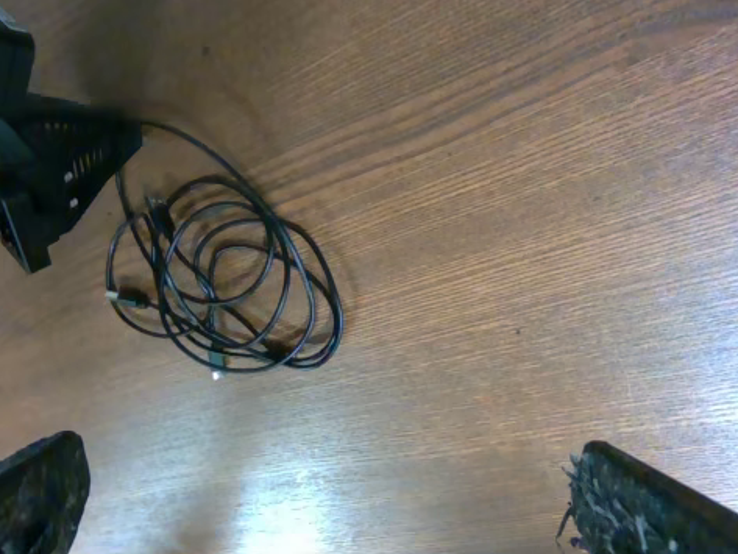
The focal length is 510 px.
How far does the spot at (381,108) lie from the point of view of this shot? Measure in m. Reply in plain English.
About 0.276 m.
Which object lies further away from the lens, the spot at (509,462) or the spot at (303,484)? Reply in plain English.
Probably the spot at (303,484).
From the camera's point of view, which is nearer: the spot at (56,303) or the spot at (376,425)? Reply in plain English.
That would be the spot at (376,425).
Between the spot at (626,348) and the spot at (400,473), what's the distance? Measure in m. Reply in plain English.
Around 0.159 m, point to point.
Let me know the depth of the spot at (626,348). Measure in m. Reply in plain English.
The camera is 0.271 m from the spot at (626,348).
What's the camera depth reading for the spot at (400,473)? Measure in m. Reply in plain English.
0.335 m, roughly.
I need the actual distance from the spot at (303,484) to the spot at (376,425), not the on-screen one. Measure in m. Reply in plain English.
Close to 0.082 m.
